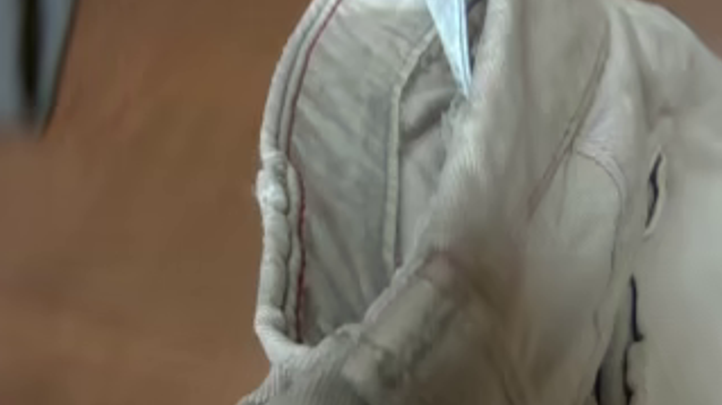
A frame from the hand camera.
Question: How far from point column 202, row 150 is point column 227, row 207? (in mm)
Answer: 36

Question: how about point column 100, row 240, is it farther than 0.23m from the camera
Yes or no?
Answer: Yes.

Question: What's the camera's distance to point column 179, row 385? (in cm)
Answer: 36

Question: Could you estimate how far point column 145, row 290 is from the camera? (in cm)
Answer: 38

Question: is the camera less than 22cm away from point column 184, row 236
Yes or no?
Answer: No.

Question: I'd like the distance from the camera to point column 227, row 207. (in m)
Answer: 0.37

